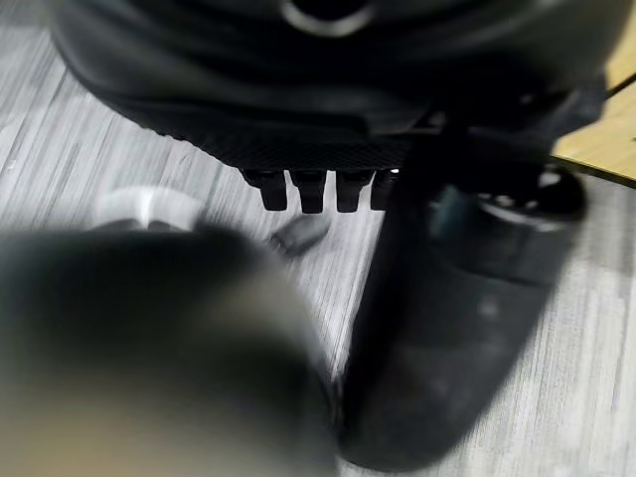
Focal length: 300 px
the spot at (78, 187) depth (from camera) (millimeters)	617
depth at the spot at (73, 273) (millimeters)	87
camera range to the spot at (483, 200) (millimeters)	38
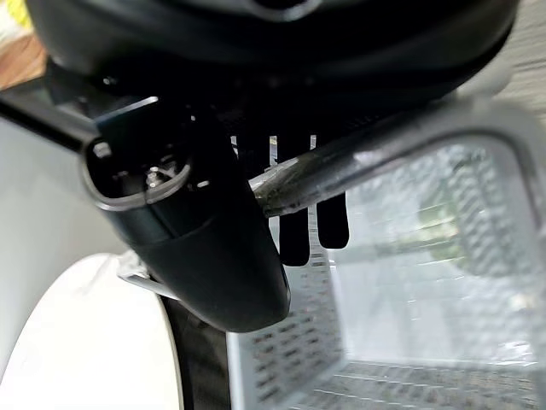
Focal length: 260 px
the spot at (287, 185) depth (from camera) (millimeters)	94
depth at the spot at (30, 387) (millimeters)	677
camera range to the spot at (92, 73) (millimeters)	47
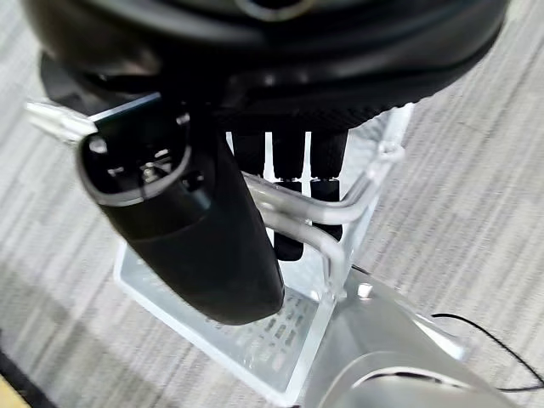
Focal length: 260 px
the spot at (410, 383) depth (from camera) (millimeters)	137
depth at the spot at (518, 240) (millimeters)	534
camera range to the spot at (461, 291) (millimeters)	541
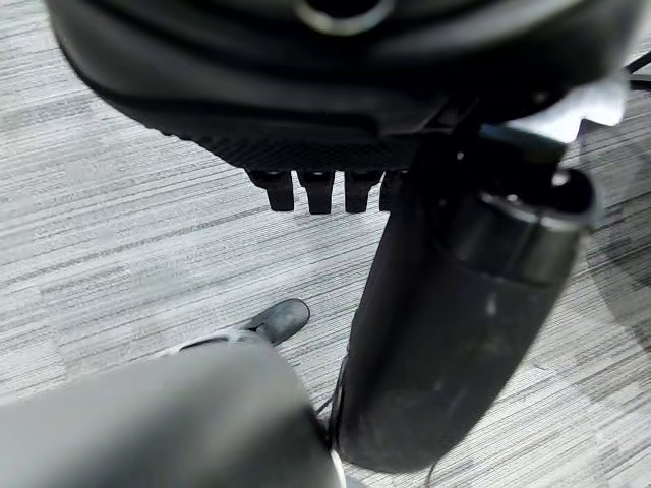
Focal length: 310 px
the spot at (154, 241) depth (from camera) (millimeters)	564
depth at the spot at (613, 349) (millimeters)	739
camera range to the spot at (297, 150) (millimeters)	72
